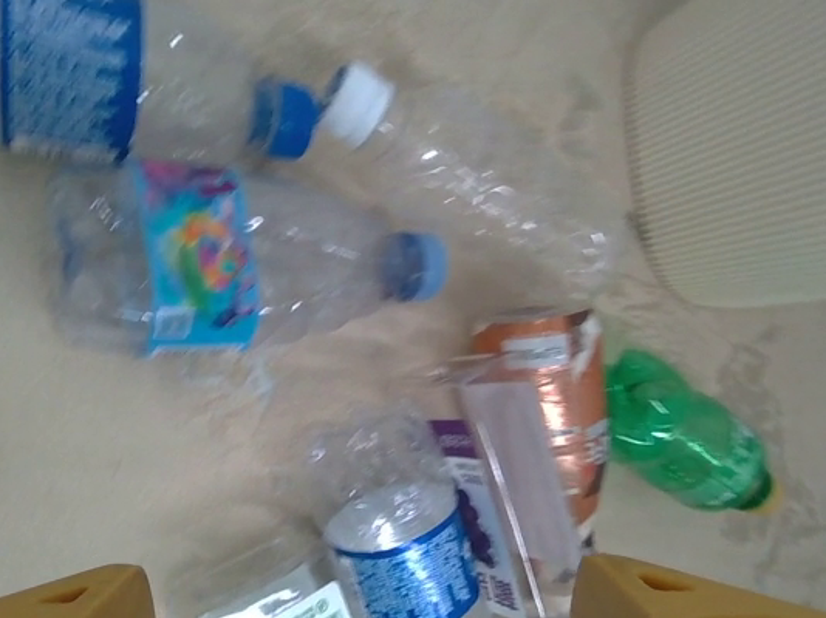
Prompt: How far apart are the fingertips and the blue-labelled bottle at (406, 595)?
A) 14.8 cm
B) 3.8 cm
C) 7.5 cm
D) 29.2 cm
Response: A) 14.8 cm

